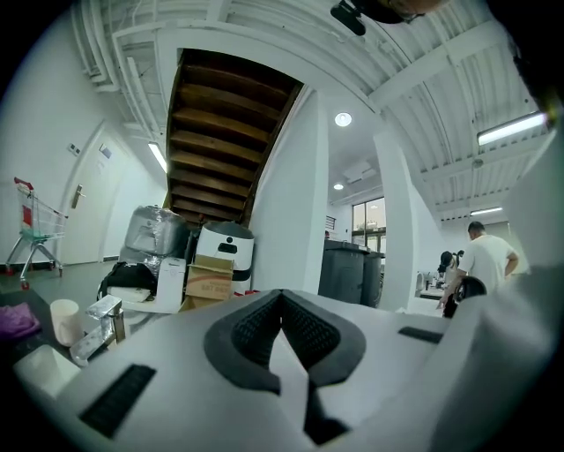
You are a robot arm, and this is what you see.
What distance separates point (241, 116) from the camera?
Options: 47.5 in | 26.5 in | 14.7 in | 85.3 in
47.5 in
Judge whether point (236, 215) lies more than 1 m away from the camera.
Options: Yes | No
Yes
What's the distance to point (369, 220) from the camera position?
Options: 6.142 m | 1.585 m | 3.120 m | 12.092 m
6.142 m
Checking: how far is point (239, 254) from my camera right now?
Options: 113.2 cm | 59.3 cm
113.2 cm
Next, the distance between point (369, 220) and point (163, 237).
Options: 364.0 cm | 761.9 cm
761.9 cm
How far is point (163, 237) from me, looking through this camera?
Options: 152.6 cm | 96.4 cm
96.4 cm
